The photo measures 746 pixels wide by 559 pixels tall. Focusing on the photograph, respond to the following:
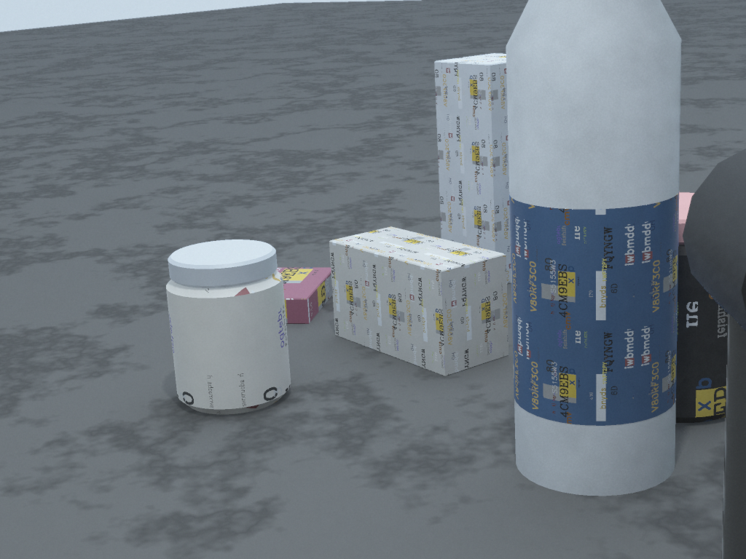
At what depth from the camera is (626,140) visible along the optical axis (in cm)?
58.0

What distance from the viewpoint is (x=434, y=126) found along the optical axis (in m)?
1.937

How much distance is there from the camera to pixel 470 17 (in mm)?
4686

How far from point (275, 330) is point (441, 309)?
115mm

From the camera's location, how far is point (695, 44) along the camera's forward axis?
3.057m

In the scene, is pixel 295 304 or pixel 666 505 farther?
pixel 295 304

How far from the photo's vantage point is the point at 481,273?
818 mm

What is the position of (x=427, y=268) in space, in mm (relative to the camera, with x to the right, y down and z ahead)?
(37, -8, 806)

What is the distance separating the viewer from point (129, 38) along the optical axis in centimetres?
452.3

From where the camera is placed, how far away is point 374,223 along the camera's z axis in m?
1.281

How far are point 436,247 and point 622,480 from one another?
0.275m

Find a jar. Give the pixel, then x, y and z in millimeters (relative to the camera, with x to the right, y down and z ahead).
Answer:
[228,326], at (-91, 29, 748)

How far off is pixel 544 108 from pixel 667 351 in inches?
5.75

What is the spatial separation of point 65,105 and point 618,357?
207.8cm

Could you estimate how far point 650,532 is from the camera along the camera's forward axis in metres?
0.589

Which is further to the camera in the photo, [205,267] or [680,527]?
[205,267]

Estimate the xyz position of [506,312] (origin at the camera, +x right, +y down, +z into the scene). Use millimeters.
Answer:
(94, 23, 840)

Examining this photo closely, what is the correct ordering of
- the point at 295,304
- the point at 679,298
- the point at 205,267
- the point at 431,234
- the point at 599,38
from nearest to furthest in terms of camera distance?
the point at 599,38 < the point at 679,298 < the point at 205,267 < the point at 295,304 < the point at 431,234
